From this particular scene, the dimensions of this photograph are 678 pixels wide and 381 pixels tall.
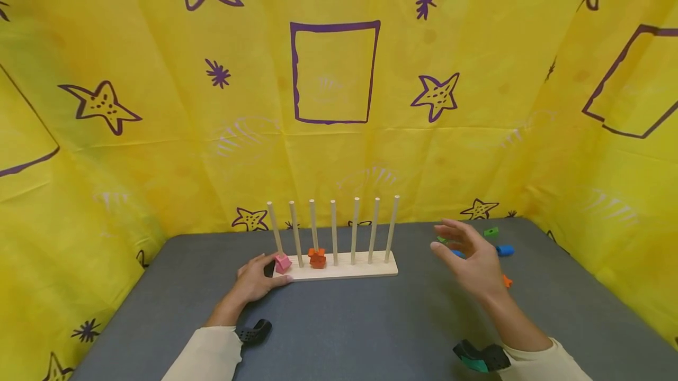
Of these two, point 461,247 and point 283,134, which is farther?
point 283,134

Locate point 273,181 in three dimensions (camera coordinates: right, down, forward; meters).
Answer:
(-0.167, -0.020, 0.590)

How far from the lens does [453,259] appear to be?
35.3cm

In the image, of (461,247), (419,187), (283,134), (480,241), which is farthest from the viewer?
(419,187)

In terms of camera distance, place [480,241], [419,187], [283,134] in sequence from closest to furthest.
[480,241]
[283,134]
[419,187]

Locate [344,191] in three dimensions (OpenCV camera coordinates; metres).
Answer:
(0.004, 0.004, 0.599)

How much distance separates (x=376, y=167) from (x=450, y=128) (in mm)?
187

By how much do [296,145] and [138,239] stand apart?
47.4 centimetres

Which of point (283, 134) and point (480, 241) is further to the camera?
point (283, 134)

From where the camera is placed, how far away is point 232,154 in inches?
20.88

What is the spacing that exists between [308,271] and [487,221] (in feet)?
1.771

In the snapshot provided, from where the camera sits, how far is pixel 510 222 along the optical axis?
0.721m

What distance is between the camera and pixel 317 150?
1.740 feet

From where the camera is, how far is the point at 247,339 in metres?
0.410

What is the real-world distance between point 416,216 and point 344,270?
27.0 centimetres

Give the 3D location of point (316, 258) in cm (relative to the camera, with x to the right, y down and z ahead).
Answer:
(-5.6, 16.5, 53.1)

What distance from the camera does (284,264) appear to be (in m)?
0.531

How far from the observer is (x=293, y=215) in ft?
1.494

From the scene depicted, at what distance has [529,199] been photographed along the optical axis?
69.2cm

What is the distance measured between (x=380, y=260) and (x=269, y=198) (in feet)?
1.043

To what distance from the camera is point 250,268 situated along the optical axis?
495mm

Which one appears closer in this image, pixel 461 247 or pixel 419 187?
pixel 461 247

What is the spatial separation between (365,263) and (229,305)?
11.38 inches
